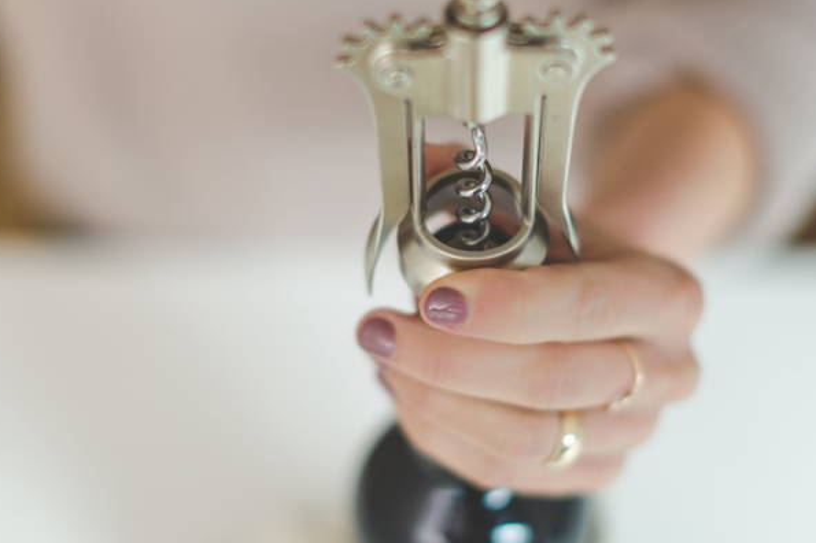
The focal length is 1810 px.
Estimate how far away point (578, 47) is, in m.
0.44
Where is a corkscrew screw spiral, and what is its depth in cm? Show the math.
Pixel: (475, 189)
Endpoints: (473, 246), (475, 124)
Apparent span = sqrt((475 - 473)^2 + (246 - 124)^2) = 122 px
Actual span: about 3.1 cm
Distance from the camera = focal length * actual span / apparent span = 1810 * 3.1 / 122 = 46.0 cm
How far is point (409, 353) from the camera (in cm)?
47.7
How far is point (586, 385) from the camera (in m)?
0.49
